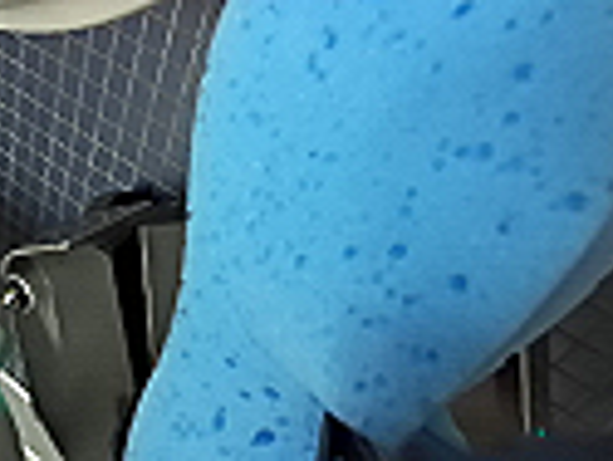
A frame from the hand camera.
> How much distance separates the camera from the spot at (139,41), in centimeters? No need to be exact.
67
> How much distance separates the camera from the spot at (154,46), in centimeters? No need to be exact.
67
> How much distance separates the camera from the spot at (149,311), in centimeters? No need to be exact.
51
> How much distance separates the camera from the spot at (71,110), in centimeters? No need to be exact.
79
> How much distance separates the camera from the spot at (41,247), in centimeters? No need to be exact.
53
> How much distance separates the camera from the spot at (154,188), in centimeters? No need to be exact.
76
